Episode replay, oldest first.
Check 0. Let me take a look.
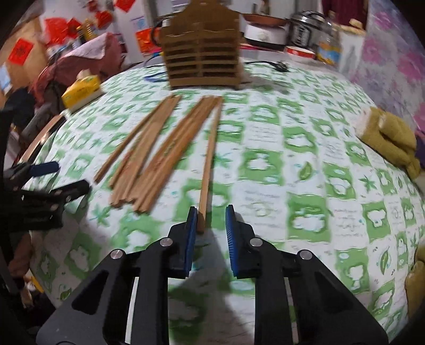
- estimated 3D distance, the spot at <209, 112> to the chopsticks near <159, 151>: 0.094 meters.
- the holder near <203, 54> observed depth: 0.235 meters.
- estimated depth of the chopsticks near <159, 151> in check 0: 0.174 meters.
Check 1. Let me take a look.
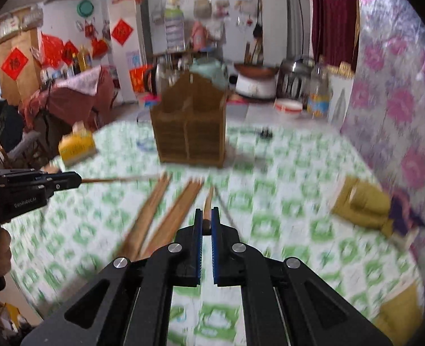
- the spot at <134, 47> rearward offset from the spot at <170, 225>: 1.527 meters.
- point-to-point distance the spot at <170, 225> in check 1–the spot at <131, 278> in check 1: 0.187 meters.
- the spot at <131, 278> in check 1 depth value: 0.063 meters.
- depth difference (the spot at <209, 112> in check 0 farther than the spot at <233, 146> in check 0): 0.048 meters.
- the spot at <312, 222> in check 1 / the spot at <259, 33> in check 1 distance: 2.347 meters.
